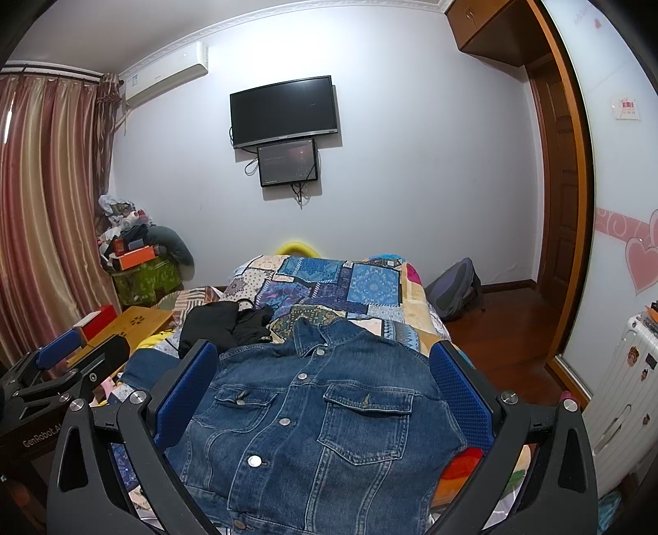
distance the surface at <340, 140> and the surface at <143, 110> approx. 177.1 cm
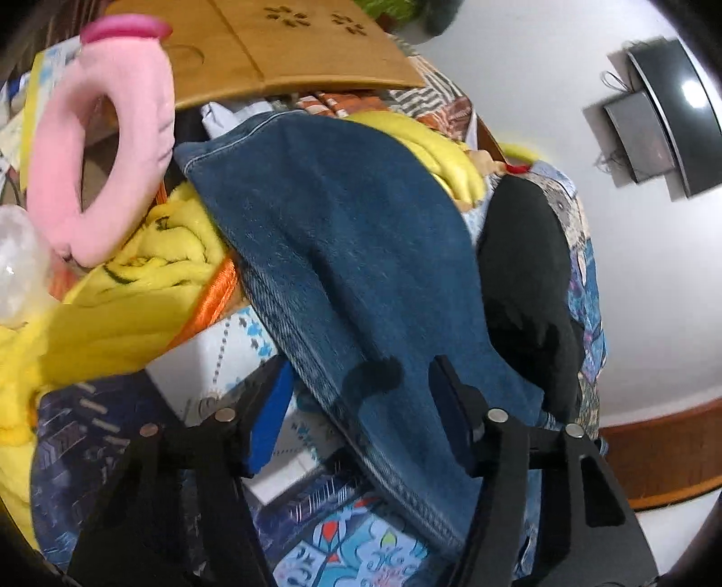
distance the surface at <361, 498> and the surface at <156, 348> approx. 15.2 cm
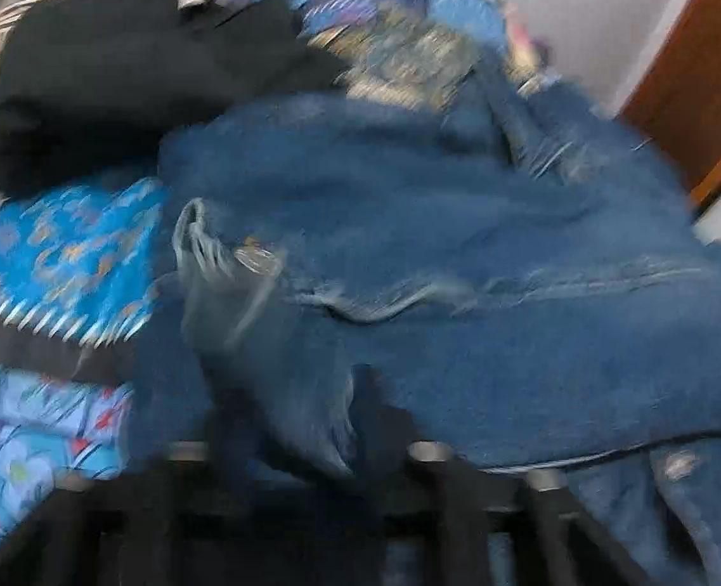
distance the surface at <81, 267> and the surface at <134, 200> approx. 5.8 cm
